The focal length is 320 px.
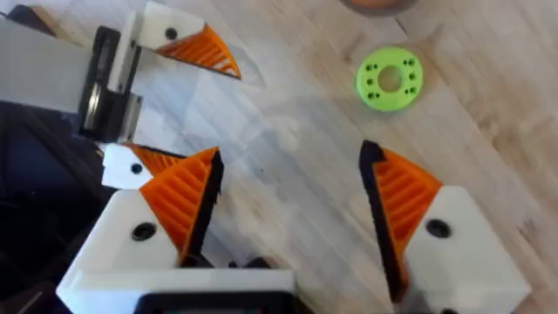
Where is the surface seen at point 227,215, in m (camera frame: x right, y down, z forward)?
(-0.086, 0.096, 0.493)

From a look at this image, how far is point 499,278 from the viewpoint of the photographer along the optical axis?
10.7cm

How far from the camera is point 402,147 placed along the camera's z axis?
0.48 m

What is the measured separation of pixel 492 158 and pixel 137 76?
541 mm

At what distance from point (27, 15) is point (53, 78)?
31.0 cm

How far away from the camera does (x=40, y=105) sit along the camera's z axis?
0.781 feet

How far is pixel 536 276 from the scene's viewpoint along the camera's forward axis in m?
0.50

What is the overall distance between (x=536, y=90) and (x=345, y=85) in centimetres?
27.8

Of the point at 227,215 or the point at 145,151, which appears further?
the point at 227,215

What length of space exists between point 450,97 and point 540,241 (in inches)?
10.64

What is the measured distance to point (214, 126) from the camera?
474 mm

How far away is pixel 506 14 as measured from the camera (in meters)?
0.45

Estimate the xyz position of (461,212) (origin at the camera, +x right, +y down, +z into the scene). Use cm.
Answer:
(7.5, 2.5, 13.4)

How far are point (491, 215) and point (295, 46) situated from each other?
1.291 feet

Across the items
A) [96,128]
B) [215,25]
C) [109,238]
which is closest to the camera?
[109,238]

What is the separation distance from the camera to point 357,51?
0.46 meters

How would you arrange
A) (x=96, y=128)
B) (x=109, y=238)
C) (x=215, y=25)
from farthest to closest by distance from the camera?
(x=215, y=25), (x=96, y=128), (x=109, y=238)

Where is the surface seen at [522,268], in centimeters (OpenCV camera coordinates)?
(37.7, 18.2, 49.9)

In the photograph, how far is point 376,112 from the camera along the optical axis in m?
0.47

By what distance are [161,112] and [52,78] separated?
23.0 centimetres

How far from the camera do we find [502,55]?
45.7cm

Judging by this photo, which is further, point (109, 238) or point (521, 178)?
point (521, 178)

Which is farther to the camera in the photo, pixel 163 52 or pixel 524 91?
pixel 524 91
